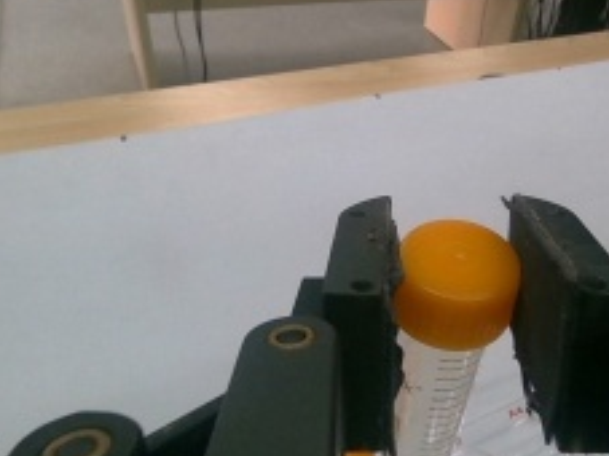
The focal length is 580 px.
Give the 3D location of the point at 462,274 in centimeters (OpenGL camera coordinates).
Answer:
(2.7, -0.8, -9.7)

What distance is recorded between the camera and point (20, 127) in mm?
469

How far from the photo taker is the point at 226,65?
6.590 ft

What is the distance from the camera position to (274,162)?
1.326 feet

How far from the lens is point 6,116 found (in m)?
0.482

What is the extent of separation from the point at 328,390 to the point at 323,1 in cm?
166.5

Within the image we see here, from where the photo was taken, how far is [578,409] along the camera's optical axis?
7.7 centimetres

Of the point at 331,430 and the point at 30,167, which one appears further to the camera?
the point at 30,167

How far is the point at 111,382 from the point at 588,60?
57.0cm

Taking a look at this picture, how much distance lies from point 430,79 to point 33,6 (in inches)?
94.90

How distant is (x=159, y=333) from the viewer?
290 mm

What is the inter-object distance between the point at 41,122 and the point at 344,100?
0.232 meters

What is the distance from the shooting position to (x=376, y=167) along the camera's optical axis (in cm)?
40.1

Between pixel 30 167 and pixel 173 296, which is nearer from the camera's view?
pixel 173 296

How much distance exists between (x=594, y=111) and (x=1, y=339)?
1.493 ft

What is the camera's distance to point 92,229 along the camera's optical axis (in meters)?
0.349

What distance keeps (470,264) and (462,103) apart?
0.407 meters

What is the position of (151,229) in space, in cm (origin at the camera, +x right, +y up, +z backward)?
(-8.6, -0.1, -34.9)

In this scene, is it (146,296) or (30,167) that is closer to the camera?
(146,296)

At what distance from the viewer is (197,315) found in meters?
0.298

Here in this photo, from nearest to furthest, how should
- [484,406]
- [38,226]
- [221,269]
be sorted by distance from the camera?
[484,406], [221,269], [38,226]

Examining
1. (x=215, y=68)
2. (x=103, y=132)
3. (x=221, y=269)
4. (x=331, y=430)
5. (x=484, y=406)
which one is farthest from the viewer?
(x=215, y=68)

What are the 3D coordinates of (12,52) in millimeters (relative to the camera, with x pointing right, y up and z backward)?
(-994, 606, -2171)
